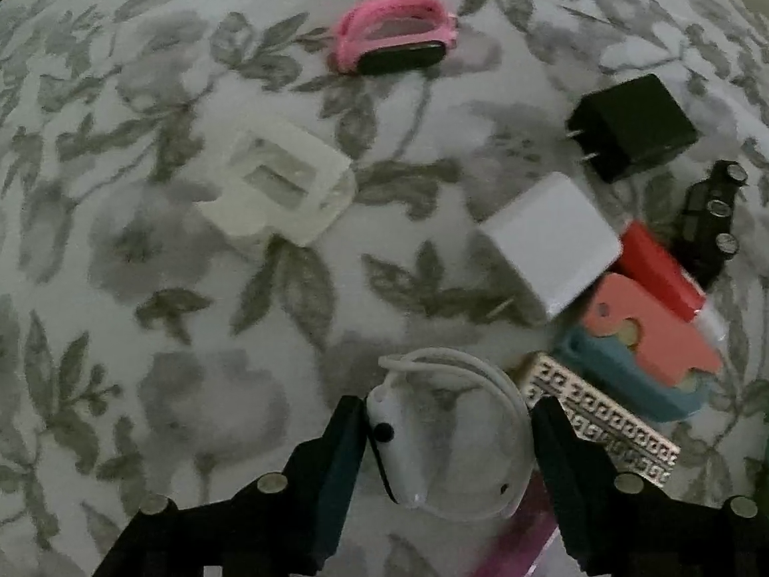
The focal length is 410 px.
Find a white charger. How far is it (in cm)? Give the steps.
Pixel: (548, 243)
Endpoints: (512, 200), (583, 290)
Size in pixels = sqrt((583 - 512)^2 + (290 - 200)^2) = 115 px
Physical size: about 4.1 cm
Distance = focal length * physical size / size in pixels = 410 * 4.1 / 115 = 14.6 cm
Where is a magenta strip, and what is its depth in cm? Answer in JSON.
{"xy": [501, 570], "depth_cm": 13.3}
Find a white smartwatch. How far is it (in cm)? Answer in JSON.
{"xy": [447, 436], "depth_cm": 14.8}
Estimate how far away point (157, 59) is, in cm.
15.8
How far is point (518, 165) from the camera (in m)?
0.174
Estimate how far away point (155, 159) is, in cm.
15.0
